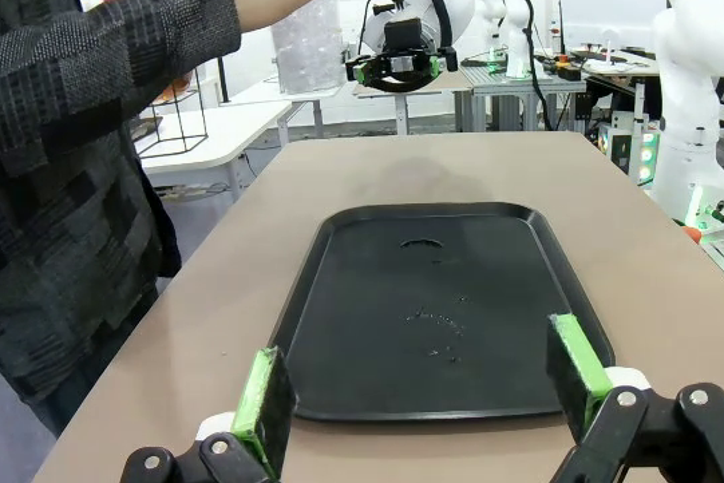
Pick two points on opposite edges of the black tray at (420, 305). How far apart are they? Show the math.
True span ~ 26.7 cm
Edge pixels: (282, 317), (591, 306)
Apparent span = sqrt((591 - 282)**2 + (317 - 306)**2) = 309 px
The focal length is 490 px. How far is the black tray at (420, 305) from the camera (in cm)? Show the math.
Depth = focal length * true span / apparent span = 490 * 26.7 / 309 = 42.3 cm
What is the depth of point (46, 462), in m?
0.248
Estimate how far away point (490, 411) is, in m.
0.300
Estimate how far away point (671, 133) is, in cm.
74.8
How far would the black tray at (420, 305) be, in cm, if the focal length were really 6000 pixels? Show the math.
Depth = focal length * true span / apparent span = 6000 * 26.7 / 309 = 518.4 cm
